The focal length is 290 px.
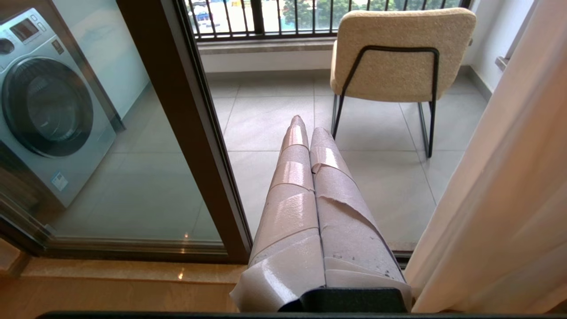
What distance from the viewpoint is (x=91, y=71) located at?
599 mm

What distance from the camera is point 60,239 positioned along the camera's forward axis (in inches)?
49.71

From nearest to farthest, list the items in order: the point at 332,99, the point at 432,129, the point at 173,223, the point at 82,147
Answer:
the point at 82,147
the point at 173,223
the point at 432,129
the point at 332,99

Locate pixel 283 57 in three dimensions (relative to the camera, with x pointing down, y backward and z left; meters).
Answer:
(-0.847, -2.227, 0.015)

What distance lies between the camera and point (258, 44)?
216.9 cm

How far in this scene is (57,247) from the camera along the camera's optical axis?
126.1cm

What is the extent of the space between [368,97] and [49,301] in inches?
66.21

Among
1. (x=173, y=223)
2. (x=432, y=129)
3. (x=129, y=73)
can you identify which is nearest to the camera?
(x=129, y=73)

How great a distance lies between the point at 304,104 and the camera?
2048 millimetres

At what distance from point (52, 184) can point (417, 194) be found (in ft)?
5.069

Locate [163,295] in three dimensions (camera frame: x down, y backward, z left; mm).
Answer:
(517, -1162, 491)

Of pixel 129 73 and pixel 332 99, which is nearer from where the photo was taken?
pixel 129 73

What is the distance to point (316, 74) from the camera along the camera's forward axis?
7.550 ft

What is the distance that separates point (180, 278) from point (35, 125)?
30.02 inches

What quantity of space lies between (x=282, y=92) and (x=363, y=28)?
104.3 centimetres

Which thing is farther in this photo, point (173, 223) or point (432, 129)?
point (432, 129)

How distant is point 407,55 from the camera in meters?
1.221

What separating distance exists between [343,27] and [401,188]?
0.849 m

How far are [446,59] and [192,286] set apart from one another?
4.679 feet

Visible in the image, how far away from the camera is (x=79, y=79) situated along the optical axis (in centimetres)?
61.7

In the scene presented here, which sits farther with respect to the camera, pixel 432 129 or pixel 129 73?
pixel 432 129

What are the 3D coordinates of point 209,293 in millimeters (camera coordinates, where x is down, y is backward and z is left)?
(507, -1163, 306)

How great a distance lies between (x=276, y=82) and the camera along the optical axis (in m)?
2.257
